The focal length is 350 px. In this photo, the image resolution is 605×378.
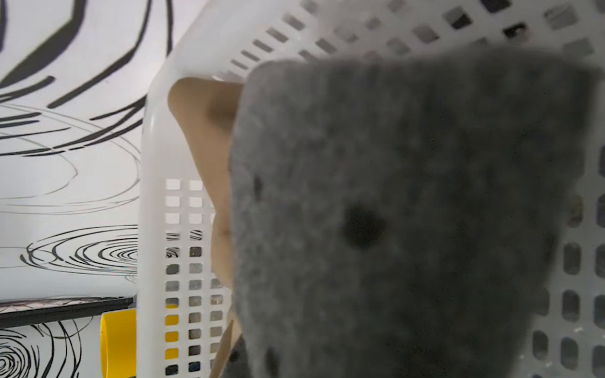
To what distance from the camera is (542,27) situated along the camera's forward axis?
0.092m

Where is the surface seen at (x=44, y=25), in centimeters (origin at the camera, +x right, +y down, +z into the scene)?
(-11.6, -6.8, 17.4)

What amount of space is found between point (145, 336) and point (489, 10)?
241 millimetres

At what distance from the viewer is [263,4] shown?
11.8cm

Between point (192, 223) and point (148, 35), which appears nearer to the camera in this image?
point (148, 35)

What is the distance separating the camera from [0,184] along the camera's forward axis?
311mm

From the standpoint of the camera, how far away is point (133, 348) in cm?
43.8

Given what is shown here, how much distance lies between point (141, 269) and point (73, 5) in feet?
0.455

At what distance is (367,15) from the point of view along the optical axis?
10.7 centimetres

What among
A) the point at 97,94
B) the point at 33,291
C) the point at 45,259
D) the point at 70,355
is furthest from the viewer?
the point at 70,355

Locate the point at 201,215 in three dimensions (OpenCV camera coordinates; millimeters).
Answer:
(-66, 17, 239)

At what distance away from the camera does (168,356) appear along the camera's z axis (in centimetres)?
22.9

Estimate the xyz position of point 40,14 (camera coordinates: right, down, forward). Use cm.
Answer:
(-11.3, -7.0, 16.8)

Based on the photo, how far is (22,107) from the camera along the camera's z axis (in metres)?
0.225

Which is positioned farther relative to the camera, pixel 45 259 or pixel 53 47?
pixel 45 259

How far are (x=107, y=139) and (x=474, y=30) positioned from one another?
9.95 inches

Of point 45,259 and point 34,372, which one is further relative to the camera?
point 34,372

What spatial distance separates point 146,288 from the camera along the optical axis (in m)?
0.229

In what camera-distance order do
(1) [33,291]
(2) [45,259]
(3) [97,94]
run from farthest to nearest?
(1) [33,291] > (2) [45,259] > (3) [97,94]

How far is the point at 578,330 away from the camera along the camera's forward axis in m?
0.113

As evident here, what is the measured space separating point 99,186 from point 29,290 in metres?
0.575

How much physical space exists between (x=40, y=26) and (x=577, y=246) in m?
0.239

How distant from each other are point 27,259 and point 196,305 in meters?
0.440
